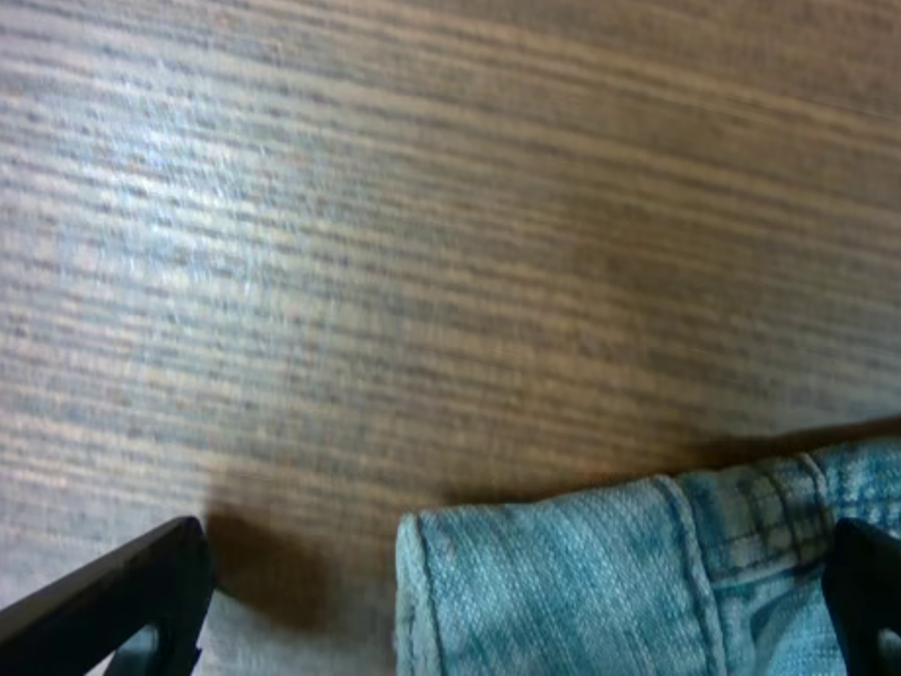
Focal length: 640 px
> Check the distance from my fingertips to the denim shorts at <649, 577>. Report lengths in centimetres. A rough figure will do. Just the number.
2
